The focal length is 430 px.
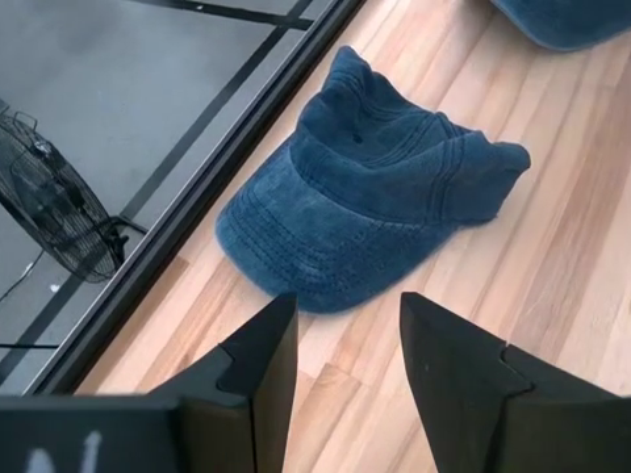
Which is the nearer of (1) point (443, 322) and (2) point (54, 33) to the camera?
(1) point (443, 322)

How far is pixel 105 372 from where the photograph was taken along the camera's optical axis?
1.016 ft

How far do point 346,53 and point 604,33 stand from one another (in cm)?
20.6

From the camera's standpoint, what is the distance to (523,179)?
303 millimetres

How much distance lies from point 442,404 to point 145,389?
27.0 cm

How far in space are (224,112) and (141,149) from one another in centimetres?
39.0

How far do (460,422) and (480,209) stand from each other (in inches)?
9.18

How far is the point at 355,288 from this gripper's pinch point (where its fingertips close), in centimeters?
17.1

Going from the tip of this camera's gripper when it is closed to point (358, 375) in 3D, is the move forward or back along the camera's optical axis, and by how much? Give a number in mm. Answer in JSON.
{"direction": "forward", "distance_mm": 156}

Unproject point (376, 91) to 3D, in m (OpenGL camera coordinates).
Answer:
(0.051, 0.120, -0.354)

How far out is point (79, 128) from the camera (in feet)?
6.568

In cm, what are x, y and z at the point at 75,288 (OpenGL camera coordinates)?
(-83.9, -18.2, -147.2)

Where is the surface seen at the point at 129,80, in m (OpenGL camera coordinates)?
(-0.924, 0.774, -2.101)

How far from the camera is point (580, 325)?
0.812 ft

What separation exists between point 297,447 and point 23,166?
119.3cm

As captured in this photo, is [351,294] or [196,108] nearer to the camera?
[351,294]

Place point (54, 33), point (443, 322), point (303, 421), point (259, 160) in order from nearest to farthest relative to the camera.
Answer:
point (443, 322)
point (303, 421)
point (259, 160)
point (54, 33)

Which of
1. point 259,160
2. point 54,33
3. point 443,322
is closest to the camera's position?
point 443,322

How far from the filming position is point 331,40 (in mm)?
427

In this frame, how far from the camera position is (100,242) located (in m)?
1.205

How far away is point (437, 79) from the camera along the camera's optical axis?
37.1 centimetres

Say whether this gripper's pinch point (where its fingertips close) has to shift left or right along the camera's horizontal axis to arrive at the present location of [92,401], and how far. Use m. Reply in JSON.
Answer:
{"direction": "left", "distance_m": 0.028}

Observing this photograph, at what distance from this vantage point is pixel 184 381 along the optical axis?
63 mm

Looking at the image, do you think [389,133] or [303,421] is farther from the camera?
[389,133]

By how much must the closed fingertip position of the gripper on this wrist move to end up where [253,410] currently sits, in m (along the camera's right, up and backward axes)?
(-0.018, -0.005, 0.049)

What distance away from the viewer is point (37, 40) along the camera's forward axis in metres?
2.549

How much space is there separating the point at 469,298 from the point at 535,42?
0.224 m
